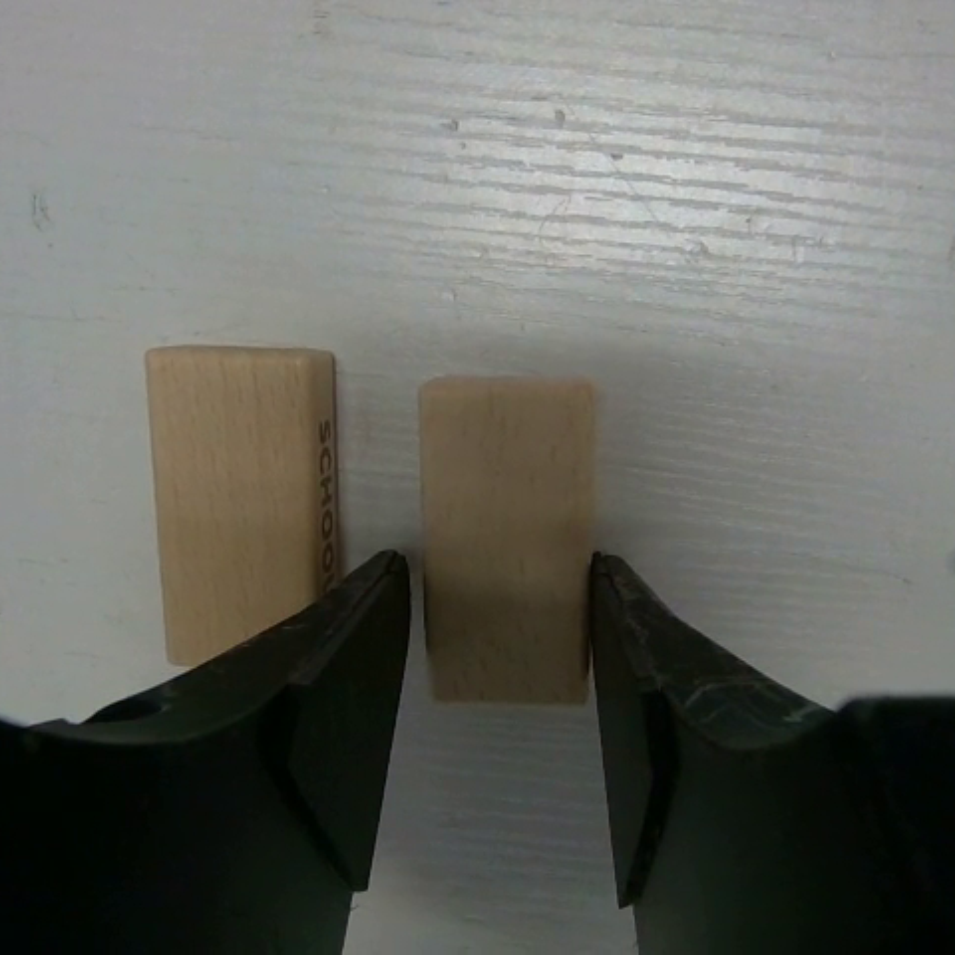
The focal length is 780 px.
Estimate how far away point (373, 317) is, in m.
0.14
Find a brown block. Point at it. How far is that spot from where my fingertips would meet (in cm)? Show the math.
Where the fingertips would meet: at (496, 573), depth ≈ 14.9 cm
Brown block: at (506, 442), depth ≈ 13.3 cm
Forward = object depth - fingertip depth = 13.3 - 14.9 = -1.6 cm
Right of the fingertips ≈ 0.2 cm
Down from the fingertips ≈ -2.4 cm
Total distance = sqrt(forward^2 + right^2 + down^2) = sqrt((-1.6)^2 + 0.2^2 + (-2.4)^2) = 2.9 cm
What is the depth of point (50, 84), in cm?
13.9
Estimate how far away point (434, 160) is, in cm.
13.7
